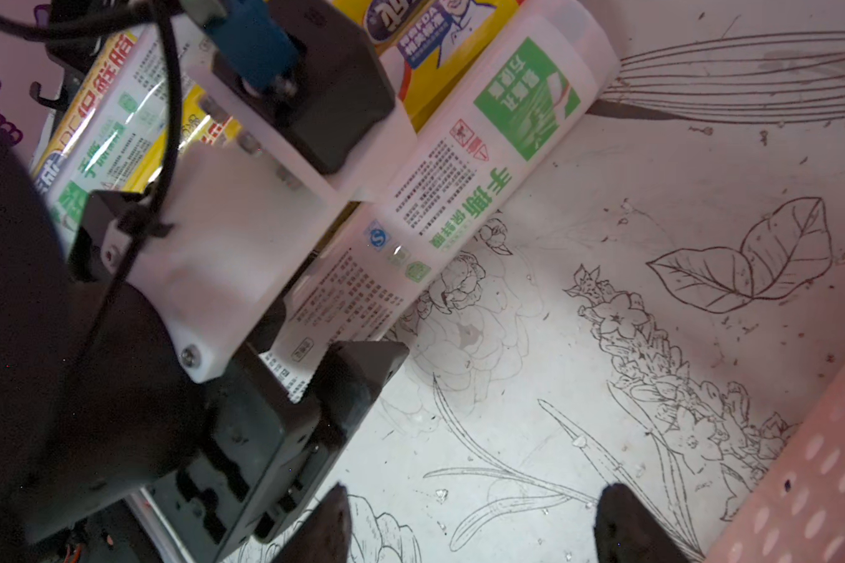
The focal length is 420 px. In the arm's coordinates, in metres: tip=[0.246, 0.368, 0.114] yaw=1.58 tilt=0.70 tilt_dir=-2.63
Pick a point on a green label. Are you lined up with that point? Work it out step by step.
Green label: at (526, 100)
Where the gripper would land if it went straight down: (564, 422)
Gap right in the image ≈ -0.004 m
Gap up in the image ≈ 0.122 m
Image right, in the arm's axes = (cos(yaw), sin(yaw)) = (cos(1.58), sin(1.58)) = (-0.009, 1.000)
Image up, in the arm's axes = (-sin(yaw), cos(yaw)) = (-1.000, -0.009)
Move = gap right × image right + gap up × image up = -0.004 × (-0.009, 1.000) + 0.122 × (-1.000, -0.009) = (-0.122, -0.005) m
Target = tip + move = (0.246, 0.368) + (-0.122, -0.005) = (0.124, 0.363) m
Distance to move = √((-0.122)² + (-0.005)²) = 0.122 m
Lined up (within 0.02 m)? 0.122 ≥ 0.02, so no
